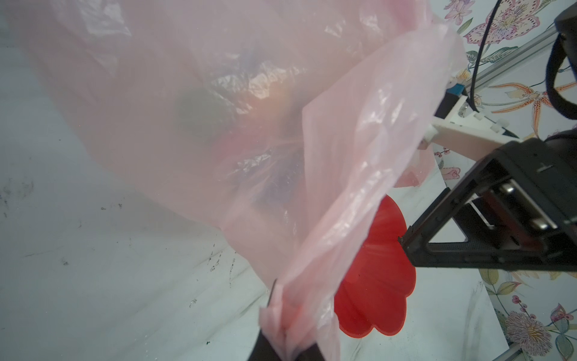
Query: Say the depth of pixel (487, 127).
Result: Pixel (487, 127) sits about 15.7 cm away.
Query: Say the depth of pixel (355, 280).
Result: Pixel (355, 280) sits about 33.3 cm away.
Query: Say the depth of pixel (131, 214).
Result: Pixel (131, 214) sits about 21.4 cm away.
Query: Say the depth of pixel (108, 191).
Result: Pixel (108, 191) sits about 21.1 cm away.
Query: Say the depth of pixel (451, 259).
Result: Pixel (451, 259) sits about 12.9 cm away.
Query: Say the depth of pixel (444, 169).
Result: Pixel (444, 169) sits about 77.3 cm away.
